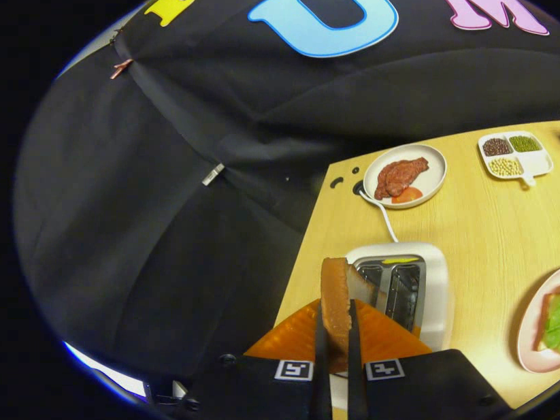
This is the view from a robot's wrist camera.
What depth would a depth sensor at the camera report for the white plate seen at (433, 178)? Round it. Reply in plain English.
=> 39 cm or so.
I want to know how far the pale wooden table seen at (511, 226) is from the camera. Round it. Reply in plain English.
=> I'd say 21 cm.
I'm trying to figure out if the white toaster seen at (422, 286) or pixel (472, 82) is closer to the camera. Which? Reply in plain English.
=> It looks like the white toaster seen at (422, 286) is nearer.
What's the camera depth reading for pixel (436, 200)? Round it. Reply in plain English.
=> The depth is 36 cm.
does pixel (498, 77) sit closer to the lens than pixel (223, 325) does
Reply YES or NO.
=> YES.
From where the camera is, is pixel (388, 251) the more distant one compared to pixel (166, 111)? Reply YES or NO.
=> NO.
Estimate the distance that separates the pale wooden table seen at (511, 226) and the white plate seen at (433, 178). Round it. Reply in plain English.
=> My estimate is 21 cm.
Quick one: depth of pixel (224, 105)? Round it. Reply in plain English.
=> Estimated at 64 cm.
